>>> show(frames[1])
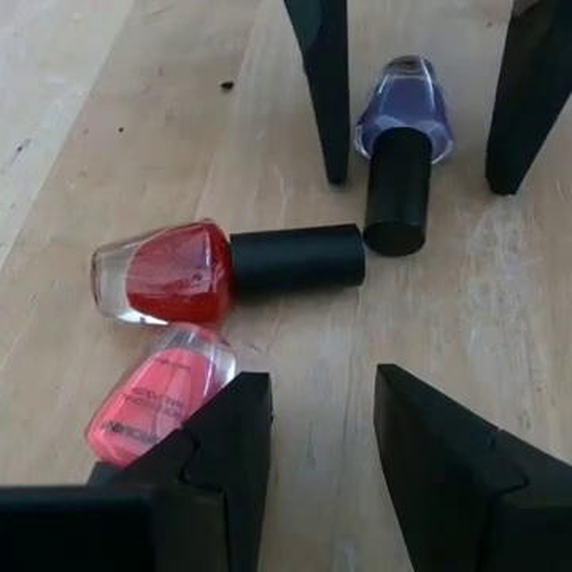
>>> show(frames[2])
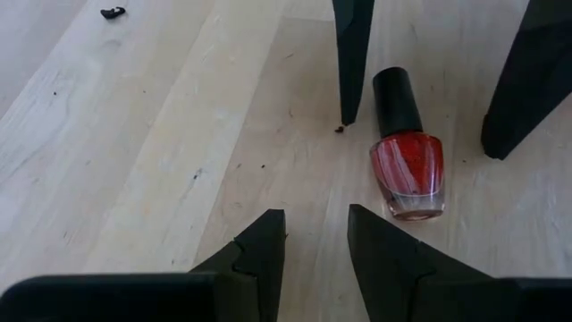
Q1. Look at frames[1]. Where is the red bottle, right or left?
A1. left

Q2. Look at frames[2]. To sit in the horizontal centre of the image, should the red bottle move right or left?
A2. left

